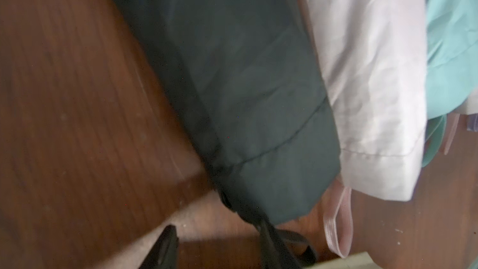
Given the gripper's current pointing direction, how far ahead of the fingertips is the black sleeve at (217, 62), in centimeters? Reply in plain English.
The axial distance from the jaws to the black sleeve at (217, 62) is 0.8 centimeters.
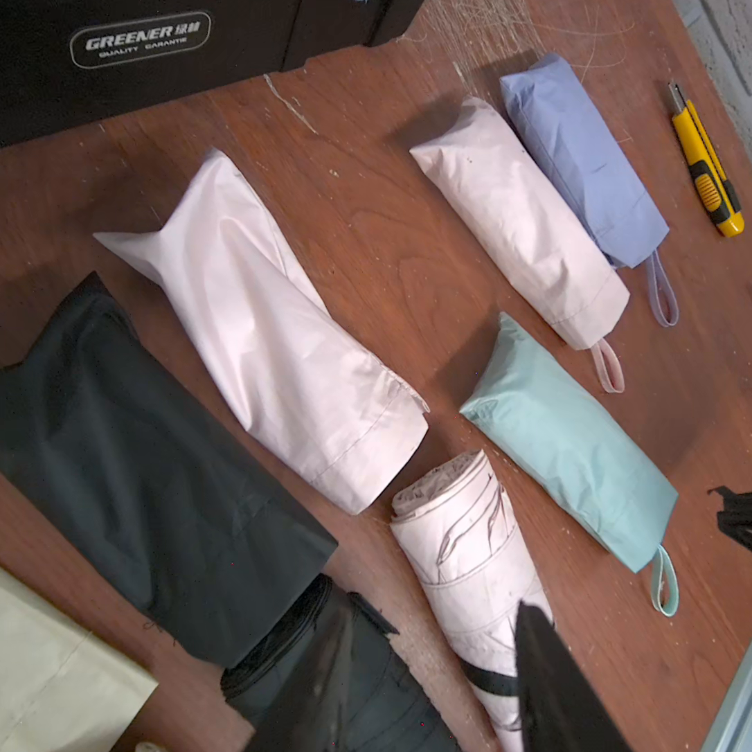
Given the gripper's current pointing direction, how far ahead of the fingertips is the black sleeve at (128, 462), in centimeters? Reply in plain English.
The axial distance from the jaws to the black sleeve at (128, 462) is 9.6 centimeters.
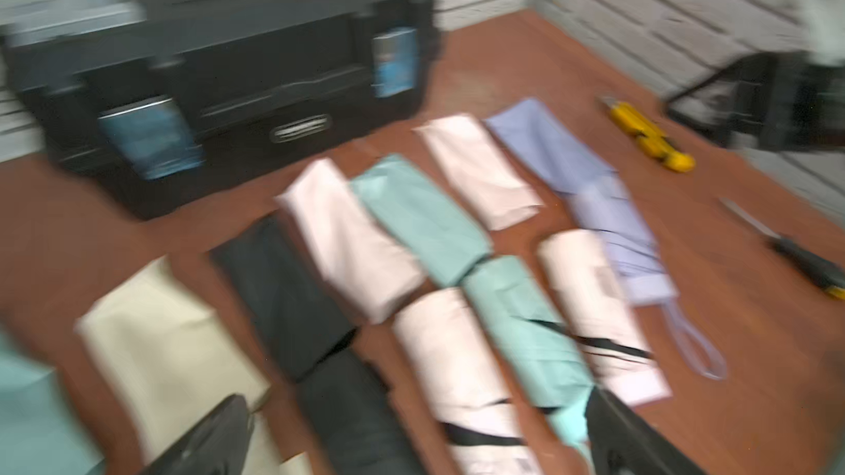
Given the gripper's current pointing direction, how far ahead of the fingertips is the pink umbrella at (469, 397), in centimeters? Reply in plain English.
The axial distance from the jaws to the pink umbrella at (469, 397) is 12.1 centimeters.
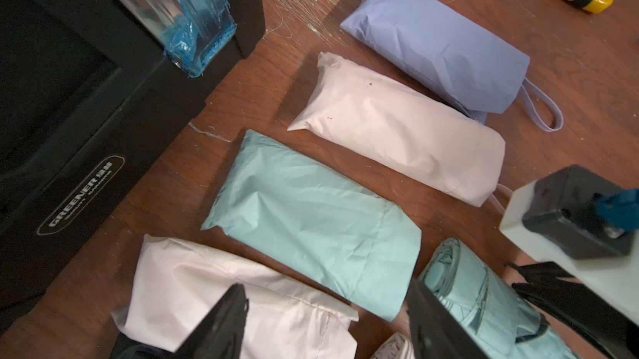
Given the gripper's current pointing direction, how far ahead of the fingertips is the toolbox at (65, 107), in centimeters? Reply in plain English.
The axial distance from the jaws to the toolbox at (65, 107) is 5.8 centimeters.
